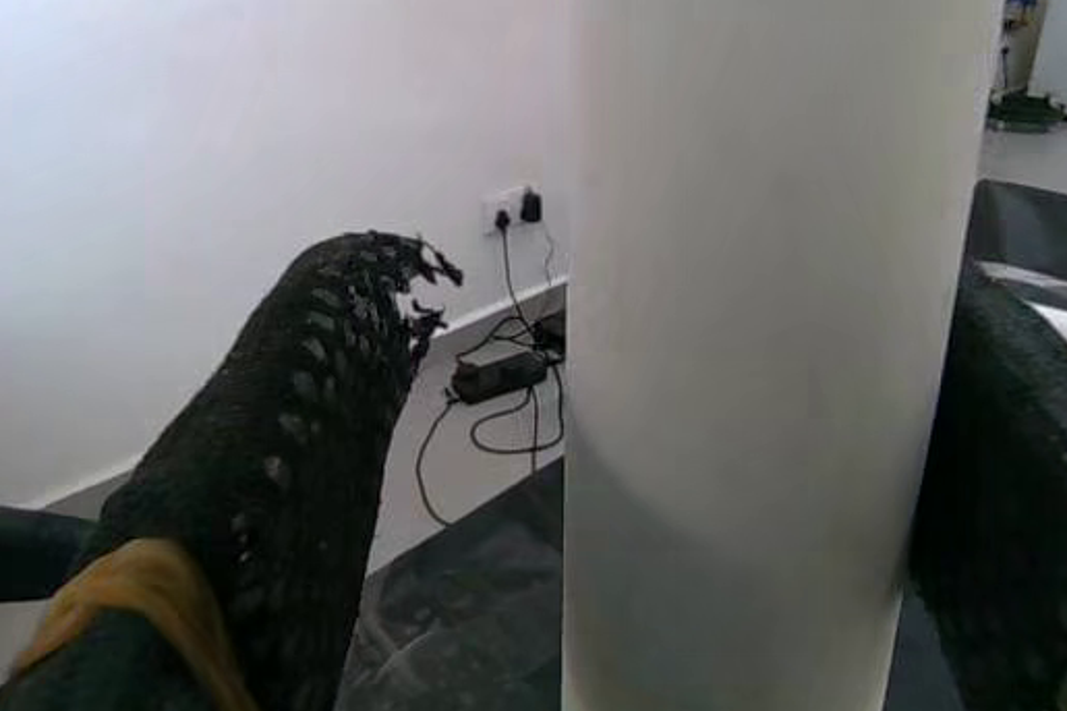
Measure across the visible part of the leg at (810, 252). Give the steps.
Physical size ≈ 3.1 cm
Opposite edges: (572, 249), (959, 255)
Size in the image = √((959 − 572)² + (255 − 249)²) = 387 px
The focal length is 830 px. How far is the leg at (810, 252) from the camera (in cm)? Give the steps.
Depth = focal length × physical size ÷ size in the image = 830 × 3.1 ÷ 387 = 6.6 cm
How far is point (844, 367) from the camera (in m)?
0.064
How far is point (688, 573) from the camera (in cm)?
7.2
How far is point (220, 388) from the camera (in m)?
0.066
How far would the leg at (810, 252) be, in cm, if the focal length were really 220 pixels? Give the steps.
Depth = focal length × physical size ÷ size in the image = 220 × 3.1 ÷ 387 = 1.8 cm
